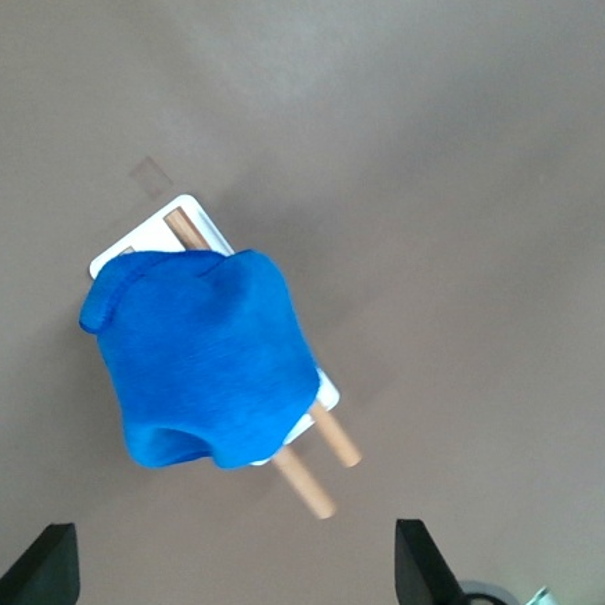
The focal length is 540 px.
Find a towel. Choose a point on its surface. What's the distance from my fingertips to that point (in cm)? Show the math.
Where the fingertips would meet: pixel (239, 531), depth: about 16.4 cm
Towel: pixel (202, 359), depth: about 30.2 cm
Forward = object depth - fingertip depth = 30.2 - 16.4 = 13.8 cm
Right of the fingertips: about -2.9 cm
Down from the fingertips: about -4.5 cm
Distance = sqrt(forward^2 + right^2 + down^2) = sqrt(13.8^2 + (-2.9)^2 + (-4.5)^2) = 14.8 cm
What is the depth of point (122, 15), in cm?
41.5
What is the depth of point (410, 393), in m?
0.545
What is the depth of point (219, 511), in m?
0.512
